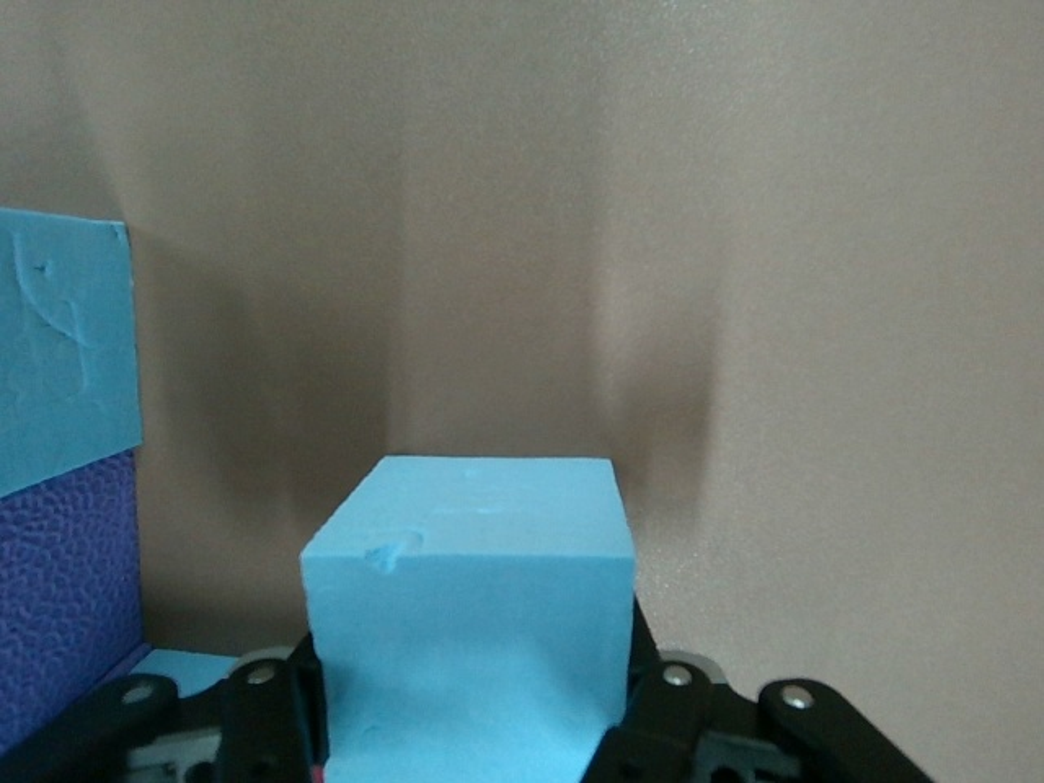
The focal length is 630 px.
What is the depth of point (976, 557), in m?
0.17
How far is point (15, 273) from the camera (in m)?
0.13
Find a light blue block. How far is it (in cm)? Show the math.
Location: (468, 583)
Opposite edges: (310, 619), (630, 619)
Span in pixels = 630 - 310 = 320 px
Real span ≈ 5.7 cm
Distance from the camera = focal length * real span / span in pixels = 630 * 5.7 / 320 = 11.2 cm
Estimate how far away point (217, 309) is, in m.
0.17
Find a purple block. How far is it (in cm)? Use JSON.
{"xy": [70, 599], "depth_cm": 15.3}
